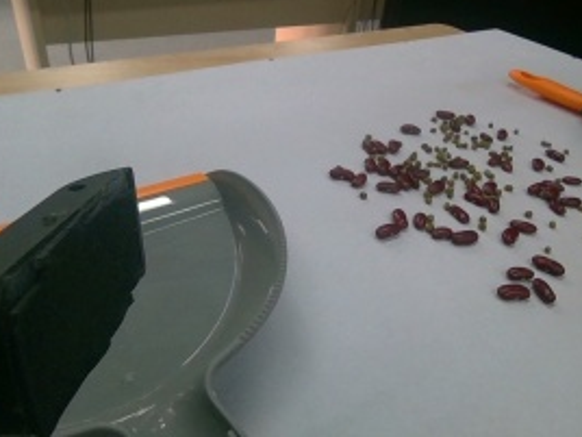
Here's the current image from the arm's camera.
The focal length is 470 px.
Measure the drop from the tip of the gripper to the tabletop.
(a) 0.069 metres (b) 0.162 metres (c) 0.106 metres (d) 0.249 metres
(c)

